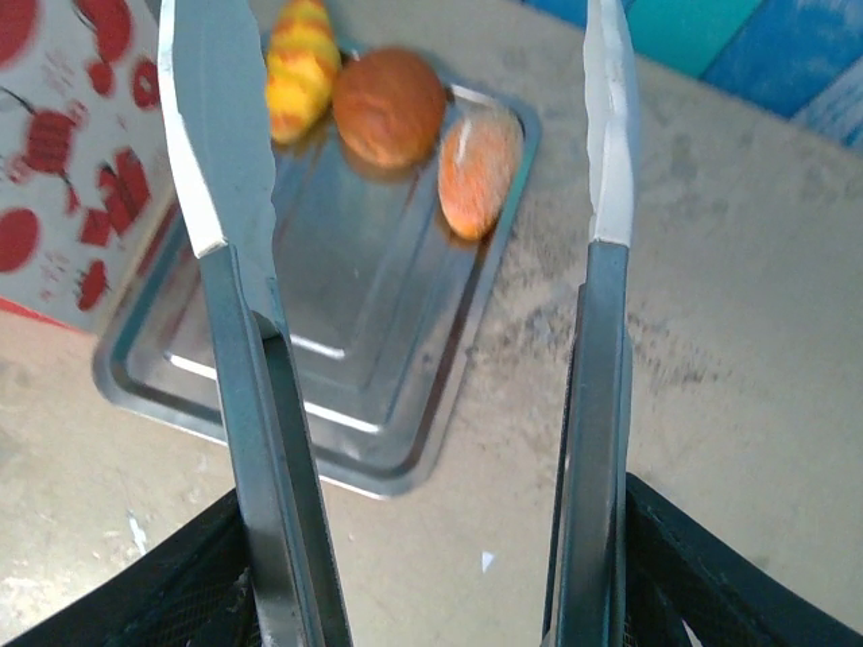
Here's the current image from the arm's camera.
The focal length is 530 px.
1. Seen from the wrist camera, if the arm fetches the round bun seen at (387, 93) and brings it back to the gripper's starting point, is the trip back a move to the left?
No
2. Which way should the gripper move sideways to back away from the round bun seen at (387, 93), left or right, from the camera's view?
Right
